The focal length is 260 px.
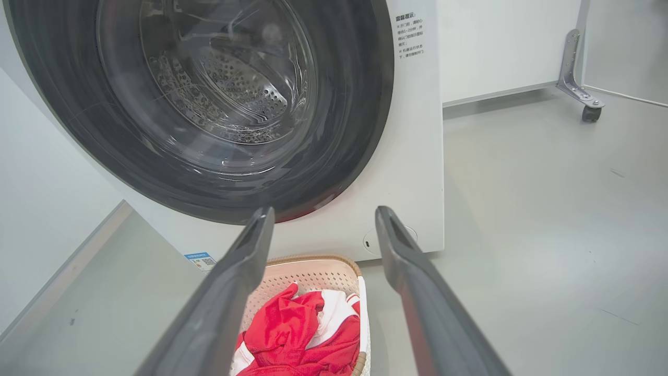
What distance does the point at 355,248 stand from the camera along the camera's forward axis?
582 millimetres

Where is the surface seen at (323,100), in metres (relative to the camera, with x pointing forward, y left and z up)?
(0.380, 0.016, 0.159)

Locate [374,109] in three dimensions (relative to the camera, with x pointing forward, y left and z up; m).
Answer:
(0.364, -0.057, 0.139)

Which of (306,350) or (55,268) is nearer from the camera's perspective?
(306,350)

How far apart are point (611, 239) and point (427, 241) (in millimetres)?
379

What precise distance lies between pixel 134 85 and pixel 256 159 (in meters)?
0.21

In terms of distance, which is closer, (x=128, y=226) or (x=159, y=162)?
(x=159, y=162)

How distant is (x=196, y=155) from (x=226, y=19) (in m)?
0.22

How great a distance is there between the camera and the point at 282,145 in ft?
1.42

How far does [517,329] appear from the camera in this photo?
0.45 m

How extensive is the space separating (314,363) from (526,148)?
873mm

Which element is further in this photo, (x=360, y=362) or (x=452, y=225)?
(x=452, y=225)

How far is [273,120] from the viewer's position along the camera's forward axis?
432 mm

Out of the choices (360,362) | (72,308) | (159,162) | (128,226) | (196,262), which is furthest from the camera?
(128,226)

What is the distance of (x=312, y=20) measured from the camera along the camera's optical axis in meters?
0.32

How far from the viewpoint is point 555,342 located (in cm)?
41.7

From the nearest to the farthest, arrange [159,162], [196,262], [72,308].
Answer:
[159,162], [196,262], [72,308]

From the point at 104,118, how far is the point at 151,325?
1.828 ft

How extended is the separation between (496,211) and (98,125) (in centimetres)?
84.7

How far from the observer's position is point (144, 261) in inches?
35.32

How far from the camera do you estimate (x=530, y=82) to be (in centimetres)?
90.3

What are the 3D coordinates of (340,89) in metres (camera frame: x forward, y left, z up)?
(0.361, -0.008, 0.167)

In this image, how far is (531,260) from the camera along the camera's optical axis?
53.7cm
